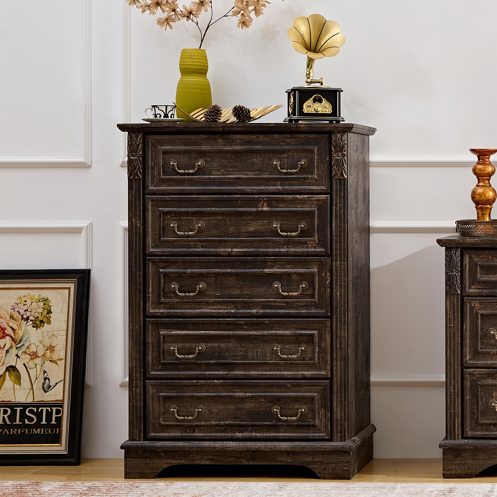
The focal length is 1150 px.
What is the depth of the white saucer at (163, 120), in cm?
439.5
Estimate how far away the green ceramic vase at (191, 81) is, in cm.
476.6
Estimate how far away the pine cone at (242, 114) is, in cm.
437.5
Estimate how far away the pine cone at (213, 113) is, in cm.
438.3
